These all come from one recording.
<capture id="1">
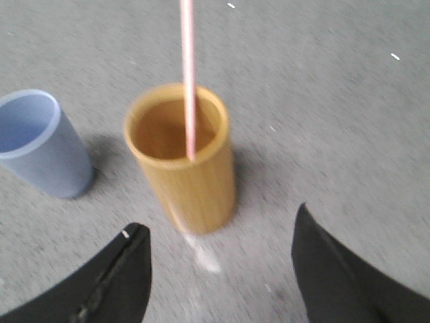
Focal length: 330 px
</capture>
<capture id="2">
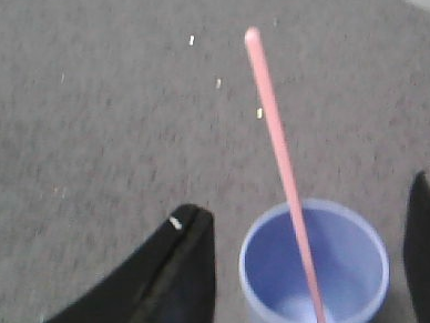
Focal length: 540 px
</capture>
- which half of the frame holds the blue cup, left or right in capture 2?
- Right
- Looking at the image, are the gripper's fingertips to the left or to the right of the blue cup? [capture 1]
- Right
